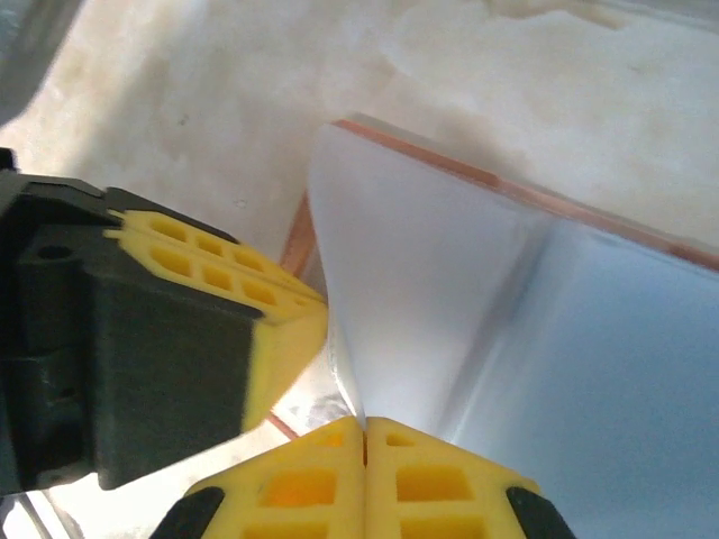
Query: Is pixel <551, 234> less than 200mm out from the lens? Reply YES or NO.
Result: YES
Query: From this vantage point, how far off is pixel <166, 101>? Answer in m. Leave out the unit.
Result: 0.205
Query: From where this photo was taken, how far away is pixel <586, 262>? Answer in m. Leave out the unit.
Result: 0.109
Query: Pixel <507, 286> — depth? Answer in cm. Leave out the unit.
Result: 11.8
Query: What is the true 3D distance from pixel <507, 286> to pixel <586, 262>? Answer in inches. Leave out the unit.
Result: 0.8
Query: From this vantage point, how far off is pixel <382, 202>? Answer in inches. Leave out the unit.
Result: 5.5
